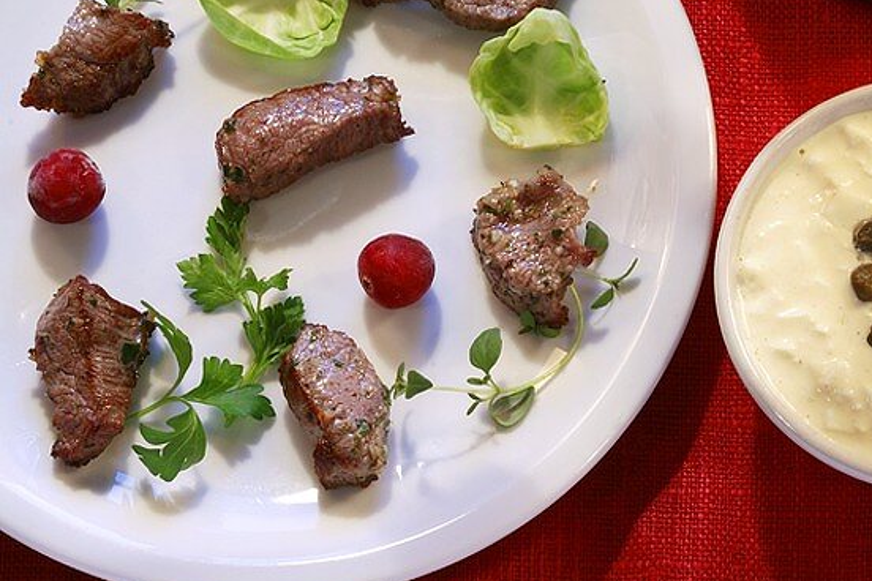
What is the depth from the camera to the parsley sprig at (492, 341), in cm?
76.3
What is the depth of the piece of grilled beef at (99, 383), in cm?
75.4
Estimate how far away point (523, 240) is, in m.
0.76
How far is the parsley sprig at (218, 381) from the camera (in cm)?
76.3
